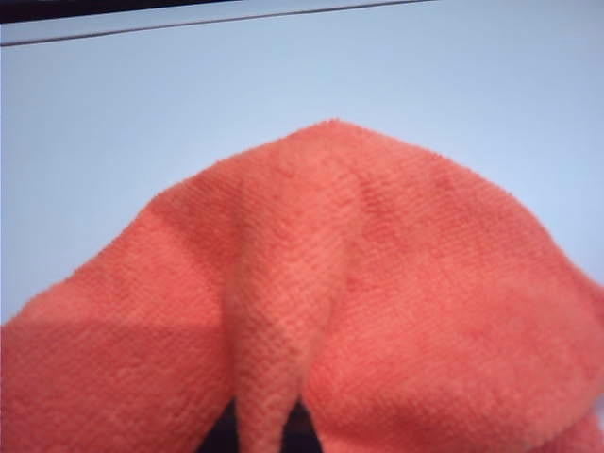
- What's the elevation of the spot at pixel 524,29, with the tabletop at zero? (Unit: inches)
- 0.0 inches
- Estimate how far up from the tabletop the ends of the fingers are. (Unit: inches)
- 1.0 inches
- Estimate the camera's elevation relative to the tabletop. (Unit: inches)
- 5.0 inches
